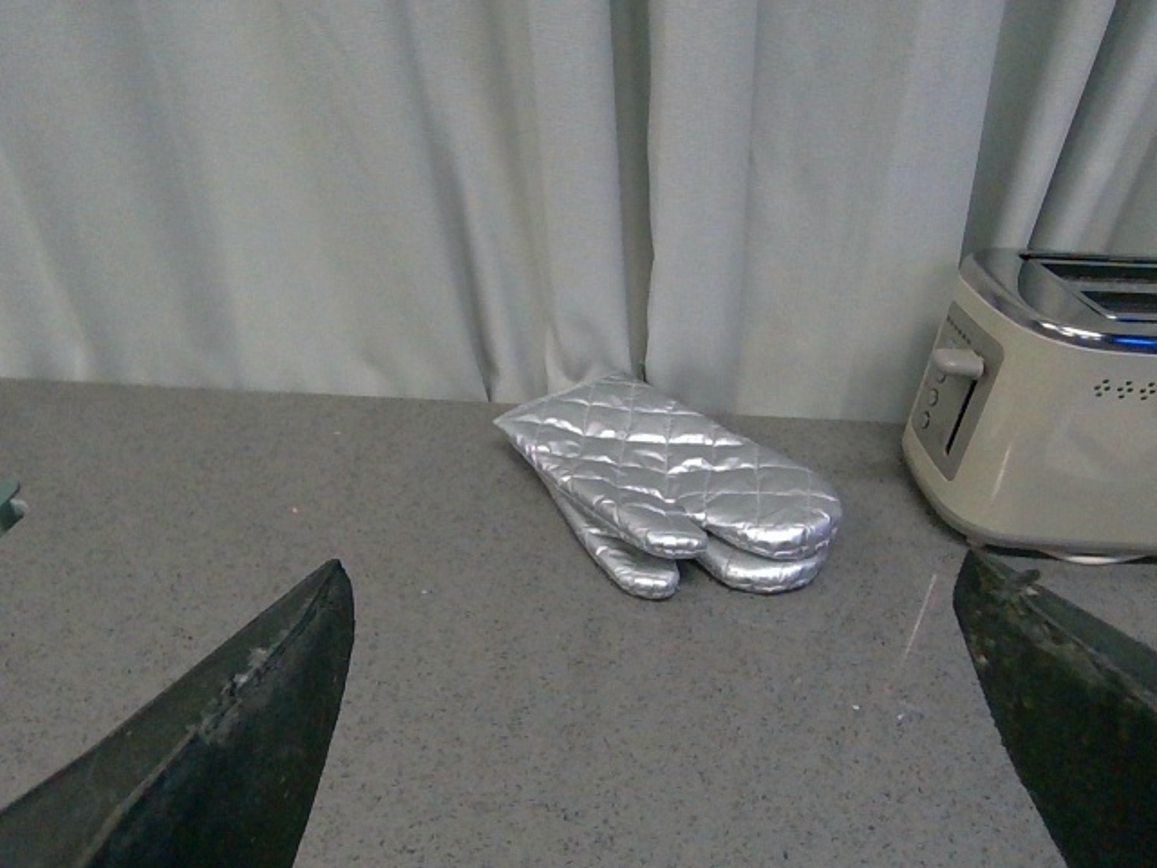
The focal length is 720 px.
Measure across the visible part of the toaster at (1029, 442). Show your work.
Real size ~ 22.2 cm
Edge pixels: (1029, 252), (1029, 548)
Apparent size = 548 - 252 = 296 px
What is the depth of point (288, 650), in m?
0.079
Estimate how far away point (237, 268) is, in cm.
65.7
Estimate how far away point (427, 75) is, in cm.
55.6
